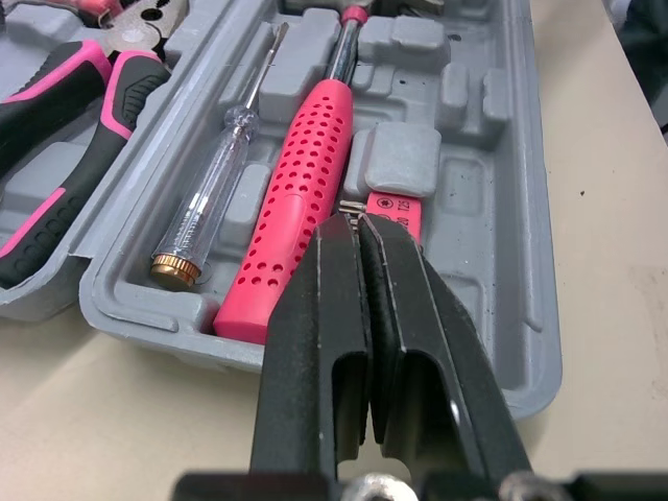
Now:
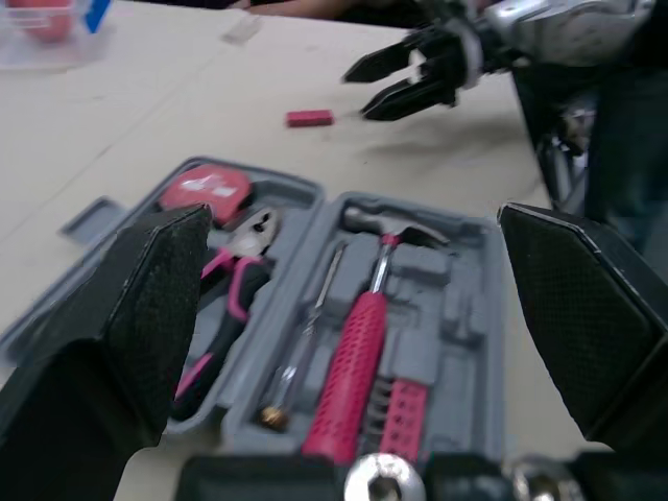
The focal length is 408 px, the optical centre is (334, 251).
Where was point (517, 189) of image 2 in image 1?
out of view
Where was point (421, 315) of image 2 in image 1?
[407, 111]
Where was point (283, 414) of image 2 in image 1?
[188, 263]
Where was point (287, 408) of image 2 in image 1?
[196, 253]
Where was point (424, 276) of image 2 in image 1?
[409, 56]
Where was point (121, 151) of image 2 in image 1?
out of view
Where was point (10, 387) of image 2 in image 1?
on the gripper
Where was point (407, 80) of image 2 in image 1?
out of view
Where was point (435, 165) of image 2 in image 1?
out of view
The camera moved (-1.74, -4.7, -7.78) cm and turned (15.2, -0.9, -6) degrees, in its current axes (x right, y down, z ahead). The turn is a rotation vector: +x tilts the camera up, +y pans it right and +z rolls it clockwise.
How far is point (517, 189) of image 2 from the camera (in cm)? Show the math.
Same point in image 1: out of view, so can't triangulate
Depth by eye ~ 38.1 cm
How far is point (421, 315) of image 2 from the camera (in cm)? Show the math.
Same point in image 1: (407, 111)
Lens distortion: small
Without the rotation = (407, 111) rotated by (-15.2, 0.9, 6) degrees = (418, 232)
Shift in y = 232 - 315 = -83 px
Pixels from centre = 232 - 251 = -19 px
Depth = (focal length * move down - pixels from centre * move ahead) / shift = (408 * (-4.7) - (-19) * (-7.78)) / (-83) = (-1917.6 - 147.82) / (-83) = -2065.42 / (-83) = 24.9 cm
